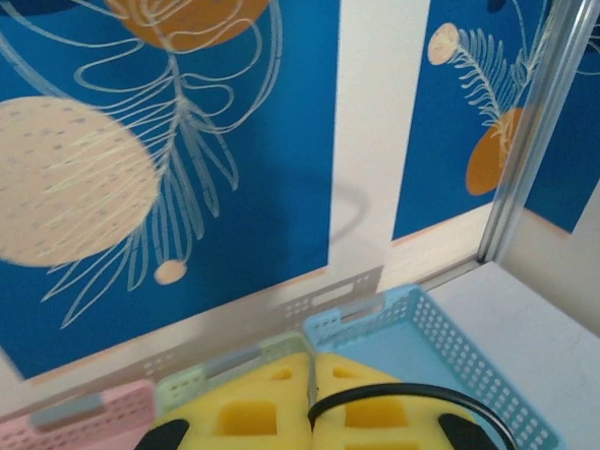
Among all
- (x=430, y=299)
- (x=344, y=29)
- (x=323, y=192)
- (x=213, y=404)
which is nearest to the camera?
(x=213, y=404)

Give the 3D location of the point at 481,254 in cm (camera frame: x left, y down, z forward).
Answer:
(-38.7, 6.3, 84.2)

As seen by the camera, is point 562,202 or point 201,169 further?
point 562,202

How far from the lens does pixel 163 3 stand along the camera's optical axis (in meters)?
0.336

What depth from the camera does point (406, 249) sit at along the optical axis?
70.5 centimetres

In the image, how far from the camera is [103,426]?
51.6 cm

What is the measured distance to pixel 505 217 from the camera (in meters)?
0.771

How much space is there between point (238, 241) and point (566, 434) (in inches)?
20.34

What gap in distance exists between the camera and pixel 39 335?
44.4cm

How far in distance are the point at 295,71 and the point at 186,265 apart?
0.854 ft

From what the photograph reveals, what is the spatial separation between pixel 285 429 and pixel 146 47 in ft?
1.195

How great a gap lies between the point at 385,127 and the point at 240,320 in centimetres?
34.4

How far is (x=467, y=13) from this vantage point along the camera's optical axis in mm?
494

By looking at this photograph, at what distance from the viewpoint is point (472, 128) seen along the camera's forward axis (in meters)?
0.617

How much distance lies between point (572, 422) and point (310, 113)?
0.555 m

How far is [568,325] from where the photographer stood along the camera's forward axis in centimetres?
68.1

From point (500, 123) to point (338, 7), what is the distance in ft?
1.246

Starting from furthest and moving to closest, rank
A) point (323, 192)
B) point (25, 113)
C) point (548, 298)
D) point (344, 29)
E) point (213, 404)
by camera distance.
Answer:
point (548, 298), point (323, 192), point (344, 29), point (25, 113), point (213, 404)

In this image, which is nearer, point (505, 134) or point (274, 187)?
point (274, 187)

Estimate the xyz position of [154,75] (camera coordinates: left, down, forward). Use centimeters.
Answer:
(13.2, -13.5, 36.2)

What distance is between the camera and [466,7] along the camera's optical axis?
48.9cm

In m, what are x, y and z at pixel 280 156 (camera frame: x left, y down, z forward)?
(0.023, -0.080, 0.474)
